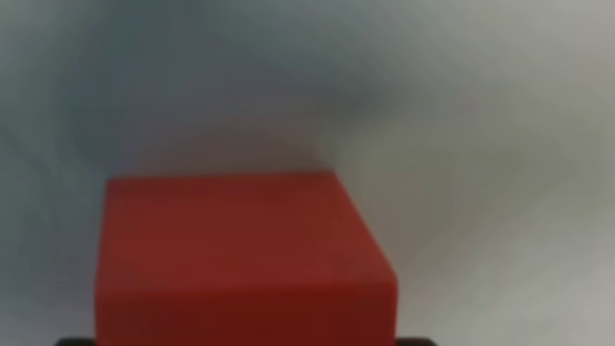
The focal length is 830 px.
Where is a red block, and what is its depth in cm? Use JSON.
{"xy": [247, 286], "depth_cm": 10.6}
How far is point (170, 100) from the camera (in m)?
0.137
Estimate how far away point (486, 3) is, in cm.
13.7
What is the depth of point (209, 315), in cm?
10.6
